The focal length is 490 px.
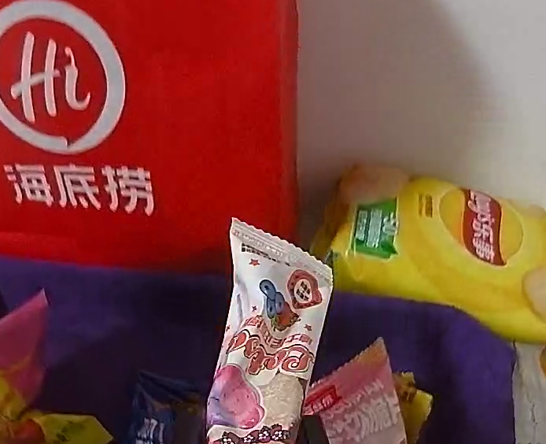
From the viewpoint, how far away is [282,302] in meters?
0.130

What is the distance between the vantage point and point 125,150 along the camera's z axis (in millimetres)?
229

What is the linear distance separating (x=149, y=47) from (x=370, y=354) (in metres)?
0.154

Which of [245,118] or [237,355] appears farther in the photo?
[245,118]

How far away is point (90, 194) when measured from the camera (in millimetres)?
249

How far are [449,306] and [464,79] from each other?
149 mm

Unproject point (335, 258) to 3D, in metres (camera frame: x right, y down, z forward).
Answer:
(0.036, 0.021, 0.275)

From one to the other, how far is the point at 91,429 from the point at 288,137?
0.168 m

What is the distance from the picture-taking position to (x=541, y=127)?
11.97 inches

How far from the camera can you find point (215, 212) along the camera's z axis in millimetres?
244

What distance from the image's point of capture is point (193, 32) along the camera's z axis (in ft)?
0.606

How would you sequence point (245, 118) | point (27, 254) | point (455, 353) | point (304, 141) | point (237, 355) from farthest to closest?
point (304, 141) > point (27, 254) > point (455, 353) > point (245, 118) > point (237, 355)

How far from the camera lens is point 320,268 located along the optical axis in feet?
0.460

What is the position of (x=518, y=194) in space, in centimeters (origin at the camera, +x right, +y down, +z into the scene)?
(18.8, -2.7, 34.0)

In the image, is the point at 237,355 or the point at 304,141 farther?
the point at 304,141

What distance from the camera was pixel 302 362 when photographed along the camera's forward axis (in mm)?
119

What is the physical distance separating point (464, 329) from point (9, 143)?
26.8cm

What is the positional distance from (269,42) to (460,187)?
0.196m

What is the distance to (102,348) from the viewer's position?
0.264m

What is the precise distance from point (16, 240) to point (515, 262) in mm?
319

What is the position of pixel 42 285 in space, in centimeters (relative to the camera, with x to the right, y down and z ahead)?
(-14.5, 3.6, 27.8)

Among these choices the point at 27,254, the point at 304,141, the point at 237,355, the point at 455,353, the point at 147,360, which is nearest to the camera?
the point at 237,355
